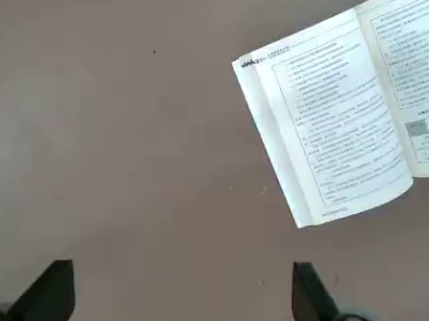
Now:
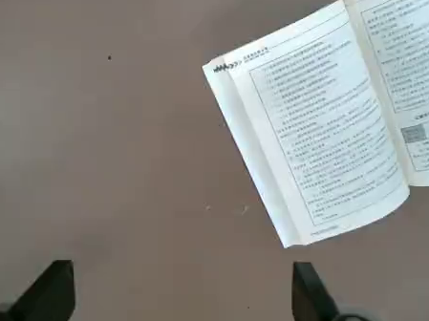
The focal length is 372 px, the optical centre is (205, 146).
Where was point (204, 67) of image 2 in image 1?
[234, 63]
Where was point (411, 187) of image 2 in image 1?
[414, 178]
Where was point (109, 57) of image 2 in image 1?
[153, 52]
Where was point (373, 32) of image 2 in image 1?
[380, 37]
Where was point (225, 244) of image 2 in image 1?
[245, 221]
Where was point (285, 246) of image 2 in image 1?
[298, 226]
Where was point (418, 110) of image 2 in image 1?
[420, 106]
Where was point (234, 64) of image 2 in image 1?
[259, 60]
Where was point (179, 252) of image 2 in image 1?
[204, 226]
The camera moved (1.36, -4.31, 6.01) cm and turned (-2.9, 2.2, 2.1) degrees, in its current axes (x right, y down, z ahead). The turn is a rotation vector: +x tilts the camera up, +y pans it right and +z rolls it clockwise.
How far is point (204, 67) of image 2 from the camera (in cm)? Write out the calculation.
Match in image 1: (234, 63)
Lens distortion: small
With the camera's turn undone = (234, 63) rotated by (2.9, -2.2, -2.1) degrees = (217, 42)
Disparity in y = 42 - 67 = -25 px
Pixels from centre = 42 - 146 = -104 px
Depth = (focal length * move down - pixels from centre * move ahead) / disparity = (372 * (-4.31) - (-104) * 6.01) / (-25) = (-1603.32 - (-625.04)) / (-25) = -978.28 / (-25) = 39.1 cm
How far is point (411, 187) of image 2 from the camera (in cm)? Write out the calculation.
Match in image 1: (414, 178)
Lens distortion: small
With the camera's turn undone = (414, 178) rotated by (2.9, -2.2, -2.1) degrees = (396, 151)
Disparity in y = 151 - 187 = -36 px
Pixels from centre = 151 - 146 = 5 px
Depth = (focal length * move down - pixels from centre * move ahead) / disparity = (372 * (-4.31) - 5 * 6.01) / (-36) = (-1603.32 - 30.05) / (-36) = -1633.37 / (-36) = 45.4 cm
